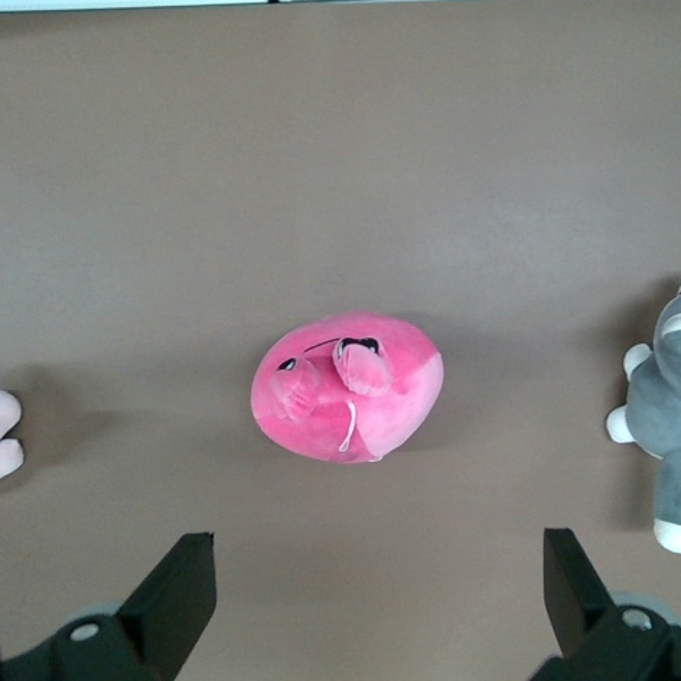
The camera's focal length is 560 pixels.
### Is the gap between the fingertips and the pink toy at (346, 385) smaller than 21 centimetres? Return JSON.
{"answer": false}

